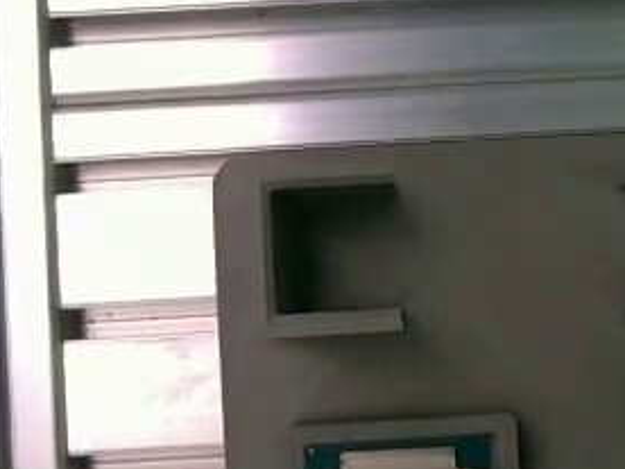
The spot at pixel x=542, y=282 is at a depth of 23.5 cm.
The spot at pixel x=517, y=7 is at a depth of 24.7 cm.
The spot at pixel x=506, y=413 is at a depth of 23.3 cm.
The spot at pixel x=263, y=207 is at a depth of 20.2 cm.
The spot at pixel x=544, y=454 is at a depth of 23.2 cm.
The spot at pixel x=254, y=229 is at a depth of 20.1 cm.
